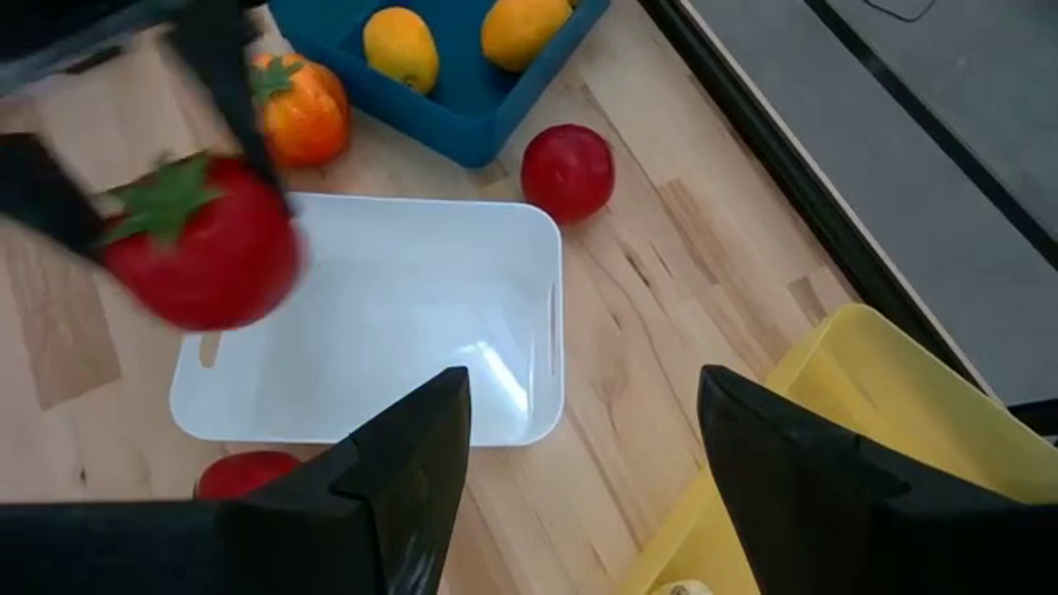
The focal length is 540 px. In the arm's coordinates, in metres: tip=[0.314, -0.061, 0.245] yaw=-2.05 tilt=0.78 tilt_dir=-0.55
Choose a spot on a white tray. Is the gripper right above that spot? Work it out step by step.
White tray: pixel (427, 295)
Where the gripper would land: (518, 490)
Offset right in the picture ≈ -0.066 m
Offset up in the picture ≈ 0.127 m
Picture right, in the arm's axes = (cos(yaw), sin(yaw)) = (cos(-2.05), sin(-2.05)) = (-0.461, -0.887)
Picture up, in the arm's axes = (-sin(yaw), cos(yaw)) = (0.887, -0.461)
Move = offset right × picture right + offset up × picture up = -0.066 × (-0.461, -0.887) + 0.127 × (0.887, -0.461) = (0.143, 0.000) m
Goal = tip + move = (0.314, -0.061) + (0.143, 0.000) = (0.457, -0.061) m
Length of the move = √(0.143² + 0.000²) = 0.143 m
Lined up (within 0.02 m)? 0.143 ≥ 0.02, so no
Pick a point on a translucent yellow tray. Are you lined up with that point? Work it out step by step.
Translucent yellow tray: pixel (857, 374)
Where the gripper would land: (518, 490)
Offset right in the picture ≈ 0.242 m
Offset up in the picture ≈ 0.081 m
Picture right, in the arm's axes = (cos(yaw), sin(yaw)) = (cos(-2.05), sin(-2.05)) = (-0.461, -0.887)
Picture up, in the arm's axes = (-sin(yaw), cos(yaw)) = (0.887, -0.461)
Move = offset right × picture right + offset up × picture up = 0.242 × (-0.461, -0.887) + 0.081 × (0.887, -0.461) = (-0.040, -0.252) m
Goal = tip + move = (0.314, -0.061) + (-0.040, -0.252) = (0.274, -0.313) m
Length of the move = √((-0.040)² + (-0.252)²) = 0.255 m
Lined up (within 0.02 m)? 0.255 ≥ 0.02, so no
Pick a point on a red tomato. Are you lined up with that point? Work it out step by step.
Red tomato: pixel (567, 162)
Where the gripper would land: (518, 490)
Offset right in the picture ≈ 0.026 m
Offset up in the picture ≈ 0.205 m
Picture right, in the arm's axes = (cos(yaw), sin(yaw)) = (cos(-2.05), sin(-2.05)) = (-0.461, -0.887)
Picture up, in the arm's axes = (-sin(yaw), cos(yaw)) = (0.887, -0.461)
Move = offset right × picture right + offset up × picture up = 0.026 × (-0.461, -0.887) + 0.205 × (0.887, -0.461) = (0.170, -0.118) m
Goal = tip + move = (0.314, -0.061) + (0.170, -0.118) = (0.484, -0.179) m
Length of the move = √(0.170² + (-0.118)²) = 0.207 m
Lined up (within 0.02 m)? 0.207 ≥ 0.02, so no
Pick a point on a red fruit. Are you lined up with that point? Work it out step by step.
Red fruit: pixel (248, 470)
Where the gripper would land: (518, 490)
Offset right in the picture ≈ -0.144 m
Offset up in the picture ≈ 0.003 m
Picture right, in the arm's axes = (cos(yaw), sin(yaw)) = (cos(-2.05), sin(-2.05)) = (-0.461, -0.887)
Picture up, in the arm's axes = (-sin(yaw), cos(yaw)) = (0.887, -0.461)
Move = offset right × picture right + offset up × picture up = -0.144 × (-0.461, -0.887) + 0.003 × (0.887, -0.461) = (0.069, 0.126) m
Goal = tip + move = (0.314, -0.061) + (0.069, 0.126) = (0.383, 0.065) m
Length of the move = √(0.069² + 0.126²) = 0.144 m
Lined up (within 0.02 m)? 0.144 ≥ 0.02, so no
